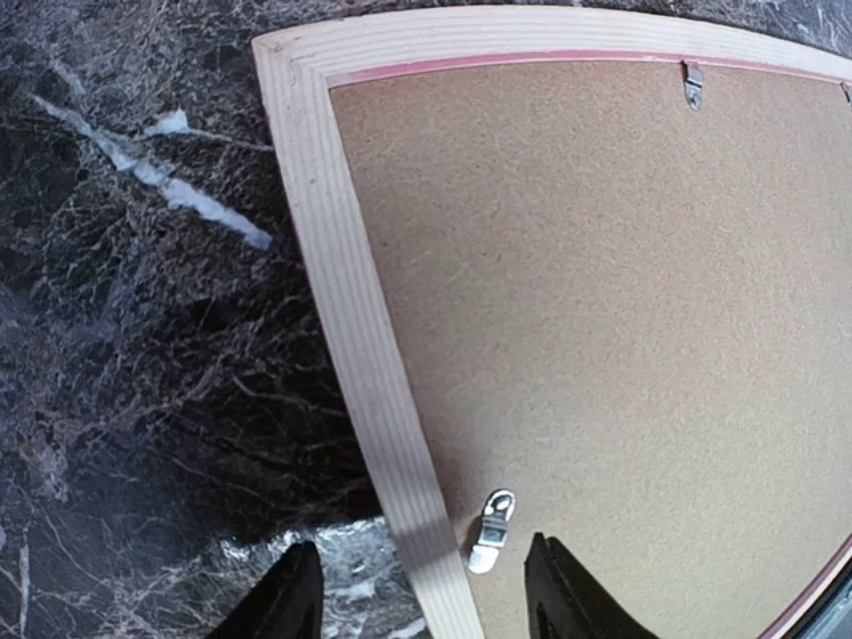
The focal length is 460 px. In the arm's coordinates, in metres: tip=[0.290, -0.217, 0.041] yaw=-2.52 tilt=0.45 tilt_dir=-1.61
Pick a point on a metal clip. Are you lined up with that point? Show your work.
Metal clip: pixel (498, 509)
Going straight down, the gripper lands at: (412, 540)
Error right in the image ~ 0.028 m
Error up in the image ~ 0.000 m
Image right, in the arm's axes = (cos(yaw), sin(yaw)) = (cos(-2.52), sin(-2.52)) = (-0.813, -0.582)
Image up, in the arm's axes = (-sin(yaw), cos(yaw)) = (0.582, -0.813)
Move = error right * image right + error up * image up = 0.028 * (-0.813, -0.582) + 0.000 * (0.582, -0.813) = (-0.023, -0.016) m
Target = tip + move = (0.290, -0.217) + (-0.023, -0.016) = (0.267, -0.233) m
Length of the move = sqrt((-0.023)**2 + (-0.016)**2) = 0.028 m
Lined up (within 0.02 m)? 0.028 >= 0.02, so no
